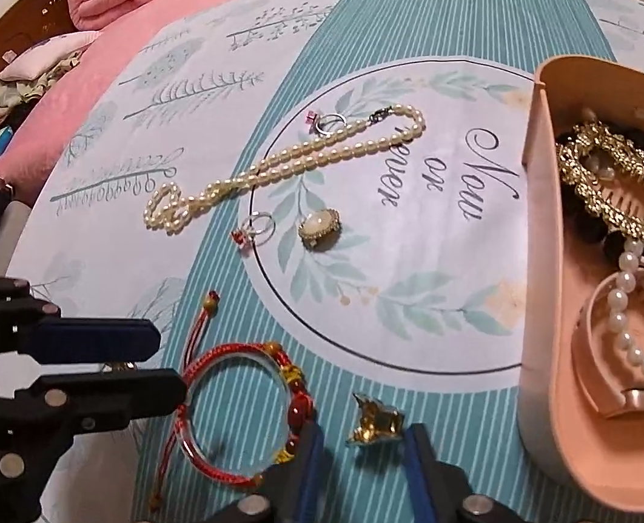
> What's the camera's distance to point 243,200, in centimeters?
I'd say 19.5 cm.
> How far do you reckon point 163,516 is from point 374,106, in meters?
Around 0.240 m, point to point.
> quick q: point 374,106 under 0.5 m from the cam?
yes
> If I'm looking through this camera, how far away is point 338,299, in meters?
It's about 0.152 m away.
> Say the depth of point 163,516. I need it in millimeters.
131 mm or so.
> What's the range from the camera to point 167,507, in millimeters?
Maybe 133 mm.
